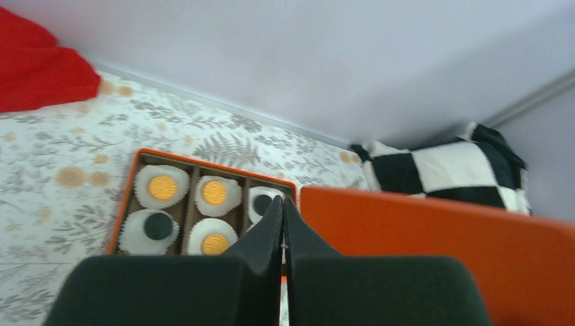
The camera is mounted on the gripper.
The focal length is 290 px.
Prompt: Could you work out the distance between point (25, 21) and point (157, 166)? Use centimeters. Digits only.
Response: 33.8

Prompt: Could you work out the distance between point (370, 189) and point (66, 152)? Use centimeters. Digits only.
Response: 70.5

Prompt: Could you work out the distance between point (86, 83) and point (186, 26)? Use centimeters. Digits only.
Response: 22.0

Prompt: In this picture, how far from the camera is point (132, 90)? Use centimeters. Digits only.
Response: 60.4

Prompt: depth of point (186, 26)
Use centimeters. Digits only.
Response: 53.7

Prompt: I'd like to know how much farther point (370, 189) is than point (25, 21) from where the camera is. Use centimeters. Digits only.
Response: 32.2

Prompt: Is the camera more than 30 centimetres away from point (86, 83)? (yes/no)
Response: Yes

